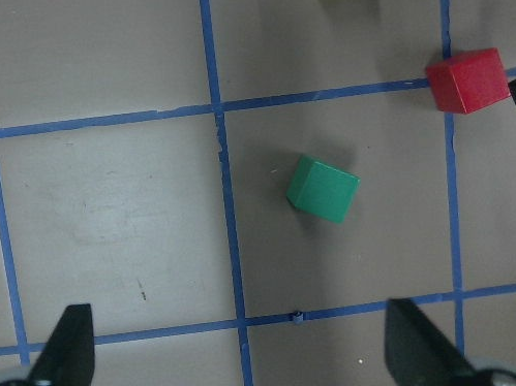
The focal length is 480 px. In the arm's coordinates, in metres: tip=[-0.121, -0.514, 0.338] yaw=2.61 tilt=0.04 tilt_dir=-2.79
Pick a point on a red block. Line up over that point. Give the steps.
Red block: at (467, 82)
Where the gripper would land: (204, 168)
Offset right in the image ~ 0.249 m
Offset up in the image ~ 0.082 m
Image right, in the arm's axes = (cos(yaw), sin(yaw)) = (cos(2.61), sin(2.61)) = (-0.862, 0.507)
Image up, in the arm's axes = (-sin(yaw), cos(yaw)) = (-0.507, -0.862)
Move = offset right * image right + offset up * image up = 0.249 * (-0.862, 0.507) + 0.082 * (-0.507, -0.862) = (-0.256, 0.056) m
Target = tip + move = (-0.121, -0.514) + (-0.256, 0.056) = (-0.377, -0.458) m
Distance to move = sqrt((-0.256)**2 + 0.056**2) = 0.262 m
Already lined up (within 0.02 m)? 0.262 >= 0.02, so no
